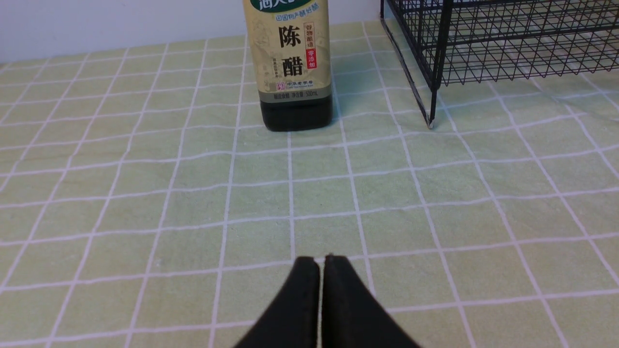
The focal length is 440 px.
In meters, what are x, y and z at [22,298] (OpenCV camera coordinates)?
(-0.182, 0.075, 0.276)

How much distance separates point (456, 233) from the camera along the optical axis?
300mm

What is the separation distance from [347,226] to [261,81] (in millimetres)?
140

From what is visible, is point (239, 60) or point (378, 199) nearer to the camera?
point (378, 199)

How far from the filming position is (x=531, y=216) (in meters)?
0.308

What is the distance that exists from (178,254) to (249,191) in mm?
73

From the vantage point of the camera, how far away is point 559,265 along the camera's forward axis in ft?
0.911

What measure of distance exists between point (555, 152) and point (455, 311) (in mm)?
182

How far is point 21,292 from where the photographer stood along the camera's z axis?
0.280 meters

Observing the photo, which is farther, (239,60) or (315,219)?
(239,60)

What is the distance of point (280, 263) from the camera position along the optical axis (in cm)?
28.7

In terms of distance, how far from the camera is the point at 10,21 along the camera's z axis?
1.673 feet

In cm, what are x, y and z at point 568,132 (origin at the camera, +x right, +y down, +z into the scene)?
(21.9, -4.0, 37.5)

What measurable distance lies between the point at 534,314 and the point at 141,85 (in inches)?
16.48

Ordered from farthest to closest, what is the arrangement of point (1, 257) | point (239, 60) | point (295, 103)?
point (239, 60) > point (295, 103) > point (1, 257)

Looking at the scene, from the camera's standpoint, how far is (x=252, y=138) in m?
0.391

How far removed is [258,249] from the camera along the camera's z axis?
29.7cm

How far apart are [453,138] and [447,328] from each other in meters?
0.180

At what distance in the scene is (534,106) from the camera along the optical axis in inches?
15.95

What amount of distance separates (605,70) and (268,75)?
1.152 feet

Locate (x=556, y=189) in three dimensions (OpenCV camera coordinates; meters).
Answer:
(0.182, 0.007, 0.326)

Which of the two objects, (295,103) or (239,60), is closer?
(295,103)

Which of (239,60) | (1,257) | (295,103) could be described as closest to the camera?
(1,257)
